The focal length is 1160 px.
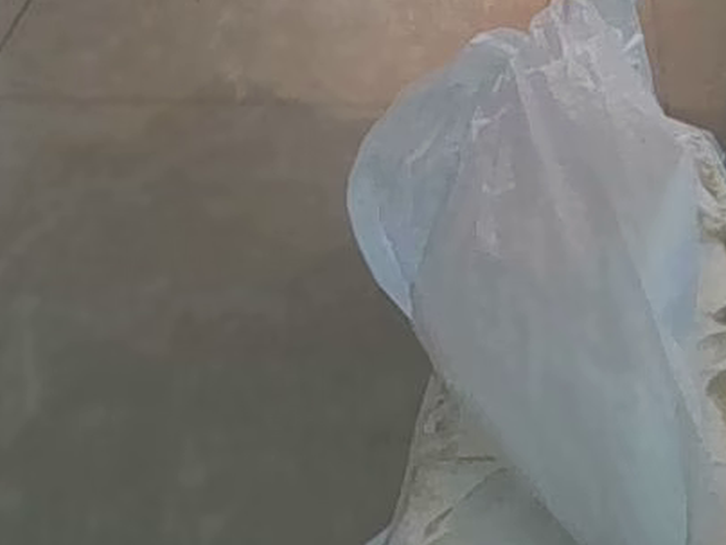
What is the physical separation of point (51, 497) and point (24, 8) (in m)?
0.71

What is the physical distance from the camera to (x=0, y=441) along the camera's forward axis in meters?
0.95

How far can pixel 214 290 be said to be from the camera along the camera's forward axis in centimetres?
105.4

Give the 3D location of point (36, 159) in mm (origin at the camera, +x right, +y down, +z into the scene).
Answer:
(-322, -115, 1204)

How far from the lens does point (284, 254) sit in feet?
3.54

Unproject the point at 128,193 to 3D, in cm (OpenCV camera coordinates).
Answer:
(-22.4, -7.8, 115.7)

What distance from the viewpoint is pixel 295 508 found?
0.89 meters

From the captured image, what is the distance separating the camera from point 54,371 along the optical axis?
3.286ft

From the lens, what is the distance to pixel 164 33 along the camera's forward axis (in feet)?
4.45

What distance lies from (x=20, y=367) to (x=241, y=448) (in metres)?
0.21

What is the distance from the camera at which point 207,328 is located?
1022 mm

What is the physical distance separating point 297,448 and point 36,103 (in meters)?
0.55

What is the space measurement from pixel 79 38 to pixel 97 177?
25.7 cm

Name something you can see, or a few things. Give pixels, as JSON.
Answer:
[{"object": "thin white plastic trash bag", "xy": [554, 279]}]

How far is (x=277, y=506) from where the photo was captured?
88.9 centimetres
